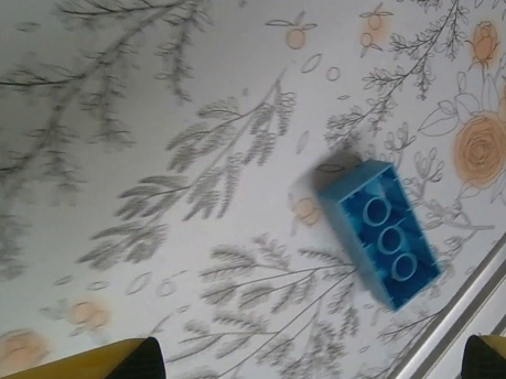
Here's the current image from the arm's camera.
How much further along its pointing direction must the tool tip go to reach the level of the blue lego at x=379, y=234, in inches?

3.7in ahead.

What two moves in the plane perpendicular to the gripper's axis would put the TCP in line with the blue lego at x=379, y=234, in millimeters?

You'd move 31mm to the right and 24mm down.

